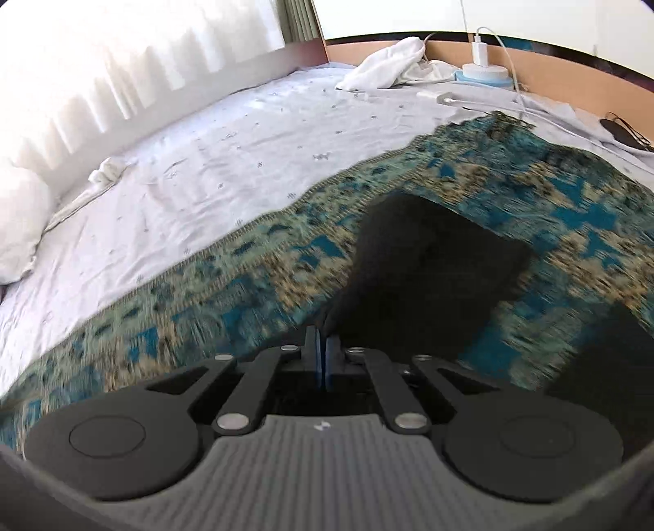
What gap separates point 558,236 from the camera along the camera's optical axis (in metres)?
0.231

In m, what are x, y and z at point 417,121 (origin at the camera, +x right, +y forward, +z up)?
(0.164, 0.474, 0.241)

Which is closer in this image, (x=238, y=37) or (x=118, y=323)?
(x=118, y=323)

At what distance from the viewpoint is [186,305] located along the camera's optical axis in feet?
1.004

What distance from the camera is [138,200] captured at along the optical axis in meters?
0.587

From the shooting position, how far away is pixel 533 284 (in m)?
0.211

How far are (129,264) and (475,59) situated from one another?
2.869 feet

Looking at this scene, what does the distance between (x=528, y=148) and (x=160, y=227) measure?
57.1 centimetres

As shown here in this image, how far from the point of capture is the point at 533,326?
7.36 inches

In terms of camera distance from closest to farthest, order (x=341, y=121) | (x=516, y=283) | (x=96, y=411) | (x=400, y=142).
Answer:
(x=96, y=411), (x=516, y=283), (x=400, y=142), (x=341, y=121)

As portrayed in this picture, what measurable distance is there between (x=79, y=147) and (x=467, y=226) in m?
1.450

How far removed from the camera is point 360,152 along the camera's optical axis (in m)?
0.447

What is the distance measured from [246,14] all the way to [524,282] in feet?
4.896

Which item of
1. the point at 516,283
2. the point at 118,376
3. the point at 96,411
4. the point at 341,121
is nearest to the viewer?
the point at 96,411

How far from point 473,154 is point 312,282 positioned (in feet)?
0.893

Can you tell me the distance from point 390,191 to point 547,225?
0.187 m

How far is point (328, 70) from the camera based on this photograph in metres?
1.055

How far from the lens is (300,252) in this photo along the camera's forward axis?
1.046 ft

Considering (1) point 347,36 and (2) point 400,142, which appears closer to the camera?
(2) point 400,142

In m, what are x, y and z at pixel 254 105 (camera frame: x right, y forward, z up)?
(-0.225, 0.894, 0.507)

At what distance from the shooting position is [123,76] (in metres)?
0.907

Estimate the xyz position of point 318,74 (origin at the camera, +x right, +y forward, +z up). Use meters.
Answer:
(-0.019, 1.020, 0.716)
